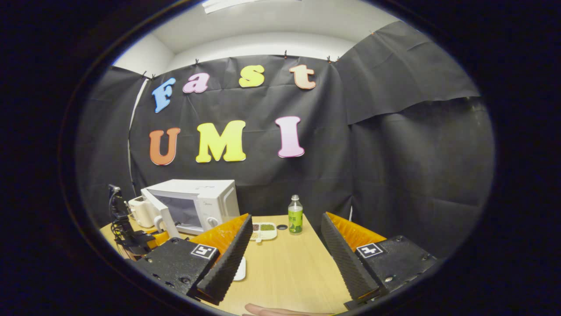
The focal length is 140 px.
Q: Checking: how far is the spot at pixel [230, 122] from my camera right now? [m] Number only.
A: 0.862
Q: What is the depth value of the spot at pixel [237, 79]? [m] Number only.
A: 0.857
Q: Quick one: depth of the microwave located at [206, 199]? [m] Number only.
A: 0.440
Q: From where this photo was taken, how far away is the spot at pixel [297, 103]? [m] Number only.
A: 0.893
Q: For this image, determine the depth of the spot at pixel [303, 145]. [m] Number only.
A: 0.886
